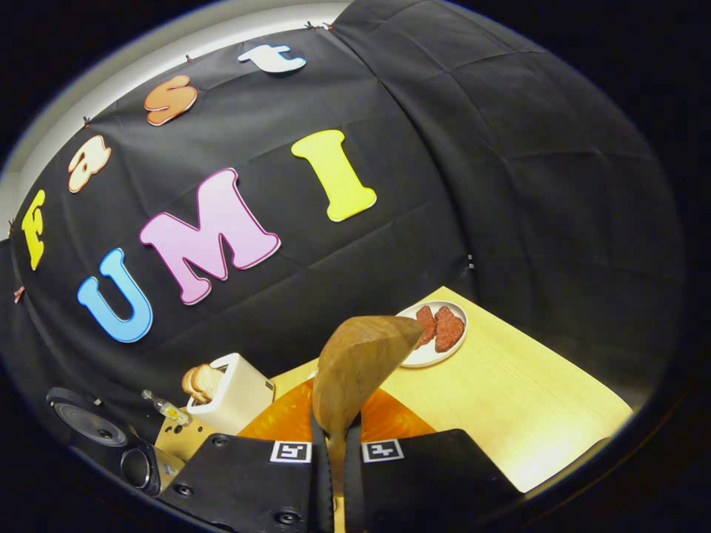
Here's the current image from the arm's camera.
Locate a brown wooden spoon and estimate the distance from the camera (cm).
(x=358, y=366), 8 cm
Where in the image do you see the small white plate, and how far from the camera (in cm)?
(x=435, y=342), 46 cm
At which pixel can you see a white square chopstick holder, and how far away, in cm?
not in this picture
